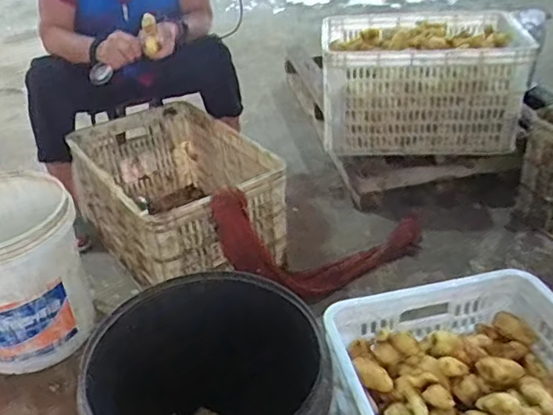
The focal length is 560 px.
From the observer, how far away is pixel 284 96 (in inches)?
83.47

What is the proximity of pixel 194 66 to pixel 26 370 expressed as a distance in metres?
0.829

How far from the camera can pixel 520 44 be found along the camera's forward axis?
134.1 centimetres

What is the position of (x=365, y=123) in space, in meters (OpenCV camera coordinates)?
(0.223, -0.212, 1.418)

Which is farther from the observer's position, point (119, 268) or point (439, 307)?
point (119, 268)

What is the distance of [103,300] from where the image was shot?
4.232 ft

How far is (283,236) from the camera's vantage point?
1.269 m

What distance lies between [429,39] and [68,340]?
108.8 cm

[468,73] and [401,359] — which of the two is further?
[468,73]

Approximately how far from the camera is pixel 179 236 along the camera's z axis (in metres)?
1.111

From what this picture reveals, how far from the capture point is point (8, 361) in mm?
1090

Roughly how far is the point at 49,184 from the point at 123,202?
0.593 feet

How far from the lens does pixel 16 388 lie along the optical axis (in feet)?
3.631

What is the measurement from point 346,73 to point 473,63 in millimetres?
291

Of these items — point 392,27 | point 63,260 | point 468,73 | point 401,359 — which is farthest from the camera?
point 392,27

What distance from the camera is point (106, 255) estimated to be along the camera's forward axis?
140.7cm

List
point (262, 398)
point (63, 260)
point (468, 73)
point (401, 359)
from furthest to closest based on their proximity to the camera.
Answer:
point (468, 73)
point (63, 260)
point (262, 398)
point (401, 359)

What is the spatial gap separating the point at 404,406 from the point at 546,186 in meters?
0.863

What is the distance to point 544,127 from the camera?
134.4 cm

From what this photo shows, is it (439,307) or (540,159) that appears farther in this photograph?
(540,159)

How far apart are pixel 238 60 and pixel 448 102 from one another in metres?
1.320

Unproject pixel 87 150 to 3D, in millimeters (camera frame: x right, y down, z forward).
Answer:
(-482, -146, 1434)

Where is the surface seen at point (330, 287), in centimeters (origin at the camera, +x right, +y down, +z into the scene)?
(12.5, 18.5, 129.4)
